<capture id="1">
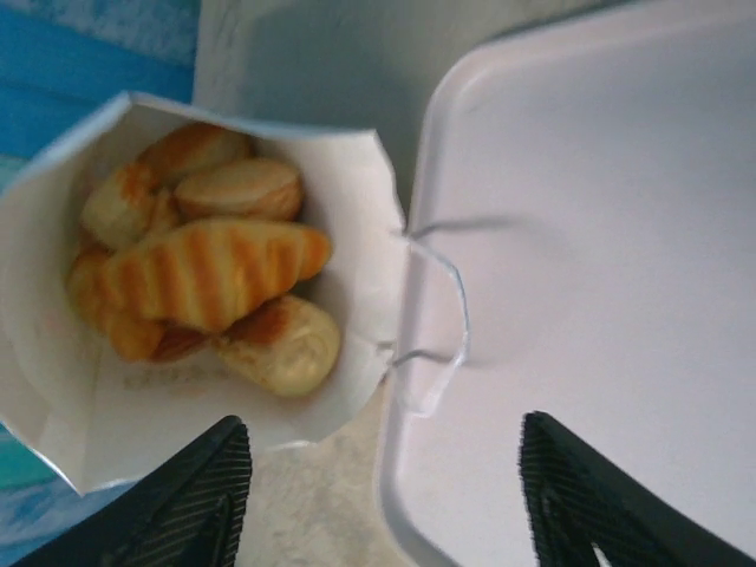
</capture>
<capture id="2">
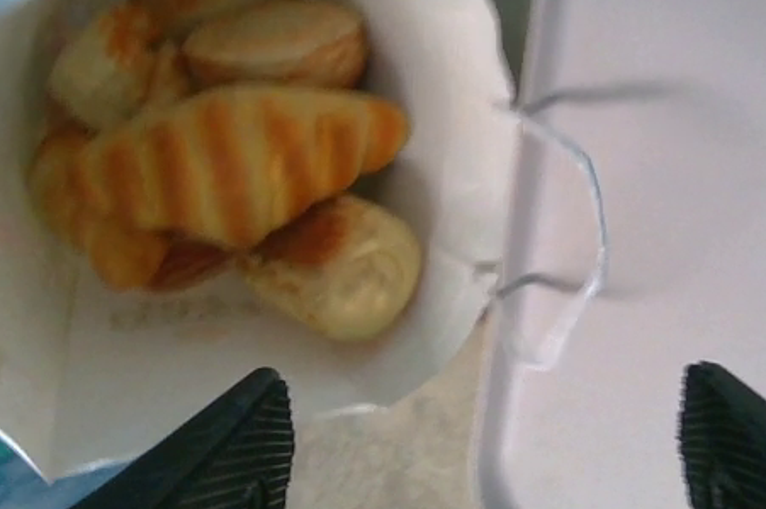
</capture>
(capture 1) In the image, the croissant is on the left.
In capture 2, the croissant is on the left.
